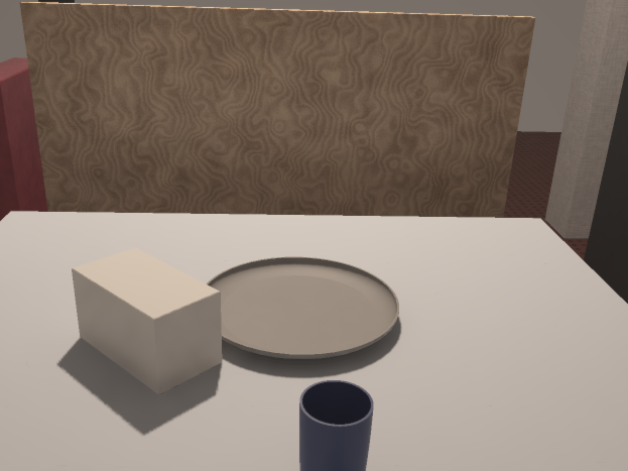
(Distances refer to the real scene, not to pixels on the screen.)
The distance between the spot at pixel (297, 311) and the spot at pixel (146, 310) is 0.213 m.
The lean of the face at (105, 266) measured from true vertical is 90 degrees.
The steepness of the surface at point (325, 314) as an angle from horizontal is 0 degrees.
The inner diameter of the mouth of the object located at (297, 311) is 0.226 m.
